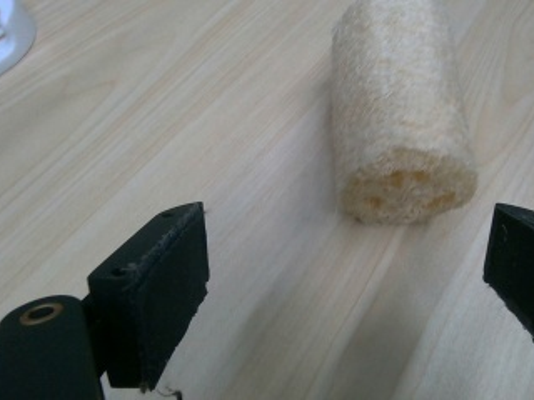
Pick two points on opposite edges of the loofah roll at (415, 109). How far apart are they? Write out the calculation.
True span ~ 4.4 cm
Edges: (333, 115), (462, 106)
Span in pixels = sqrt((462 - 333)**2 + (115 - 106)**2) = 129 px
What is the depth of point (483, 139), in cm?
16.5
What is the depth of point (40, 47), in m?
0.185
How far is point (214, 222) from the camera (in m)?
0.142
